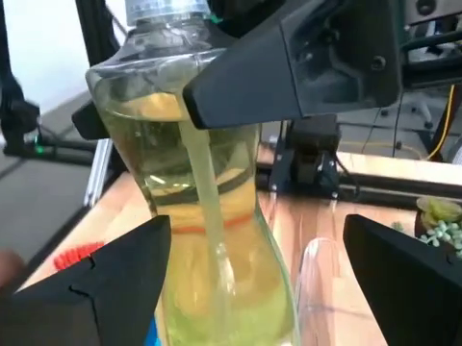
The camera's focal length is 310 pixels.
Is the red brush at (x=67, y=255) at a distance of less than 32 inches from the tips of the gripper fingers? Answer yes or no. yes
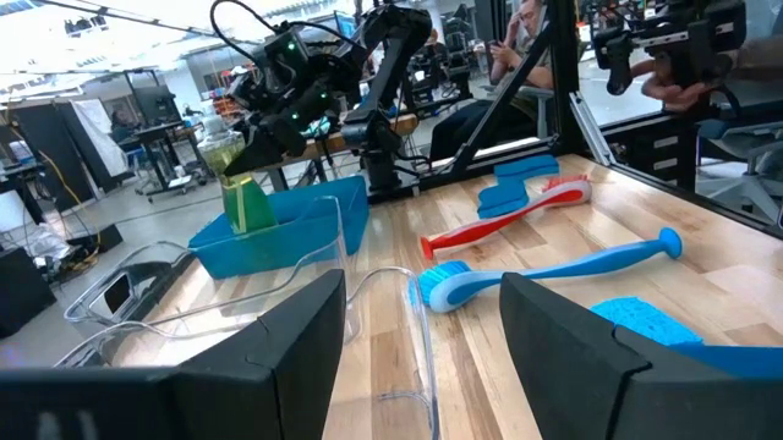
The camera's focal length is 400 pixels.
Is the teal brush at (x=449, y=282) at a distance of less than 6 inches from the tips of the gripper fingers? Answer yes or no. no
